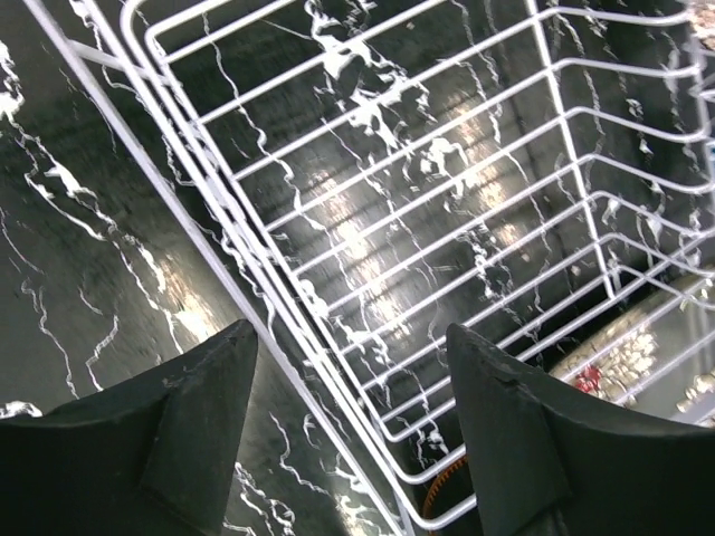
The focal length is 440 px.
Q: The spot at (391, 386) is how far from the camera?
A. 30.5 cm B. 8.4 cm C. 16.0 cm
A: A. 30.5 cm
Q: Range to the spot at (110, 197)?
A. 38.7 cm B. 66.8 cm C. 22.4 cm D. 13.0 cm
A: C. 22.4 cm
Q: Would the spot at (533, 79) be more than 60 cm from the camera in this shot?
A. Yes B. No
A: B. No
Q: What's the depth to the spot at (356, 212)?
A. 58.5 cm B. 26.6 cm
A: B. 26.6 cm
Q: How distant is the spot at (502, 430) from the spot at (465, 210)?
A. 7.2 cm B. 14.8 cm C. 21.3 cm D. 10.3 cm
A: C. 21.3 cm
Q: Of the spot at (465, 210) and the spot at (217, 74), which sits deeper in the scene?
A. the spot at (465, 210) B. the spot at (217, 74)
A: A. the spot at (465, 210)
